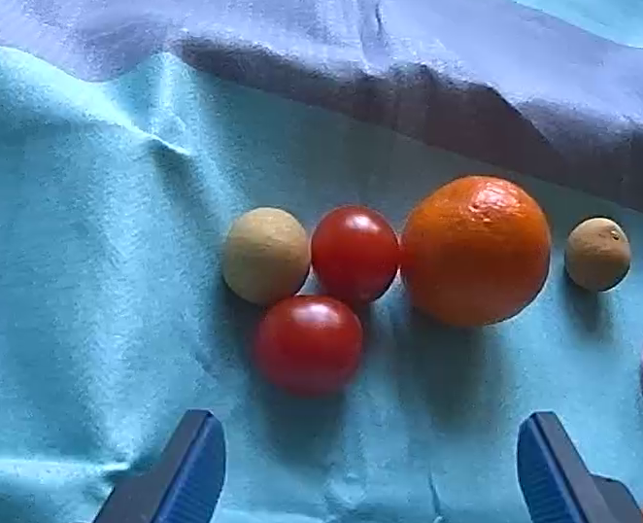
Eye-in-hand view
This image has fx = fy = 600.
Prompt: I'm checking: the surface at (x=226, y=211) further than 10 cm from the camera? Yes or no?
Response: yes

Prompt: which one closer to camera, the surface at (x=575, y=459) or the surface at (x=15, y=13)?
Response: the surface at (x=575, y=459)

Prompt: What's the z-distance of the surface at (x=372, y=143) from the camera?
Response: 19.6 cm

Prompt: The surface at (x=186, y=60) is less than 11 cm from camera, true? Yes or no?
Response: no

